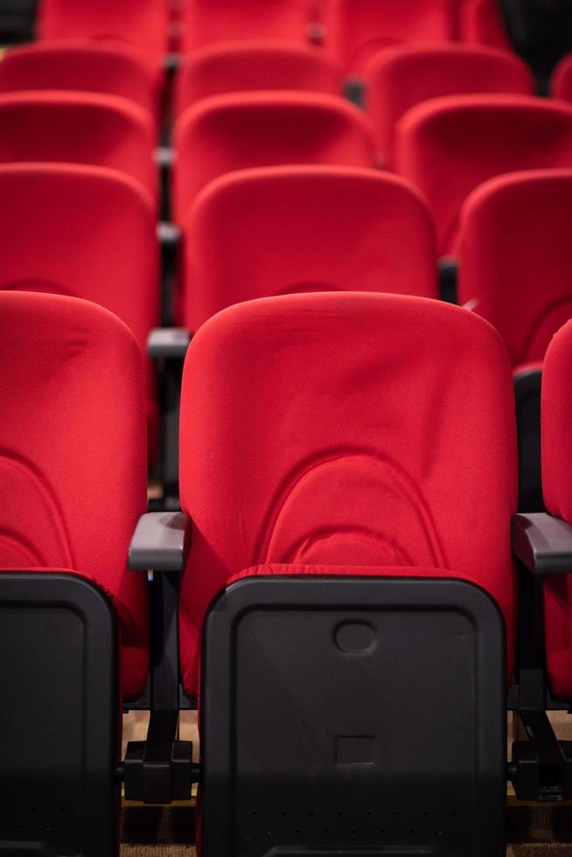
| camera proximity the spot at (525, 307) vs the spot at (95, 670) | spot at (95, 670) |
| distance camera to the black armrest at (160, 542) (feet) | 6 |
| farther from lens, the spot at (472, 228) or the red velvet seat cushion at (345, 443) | spot at (472, 228) |
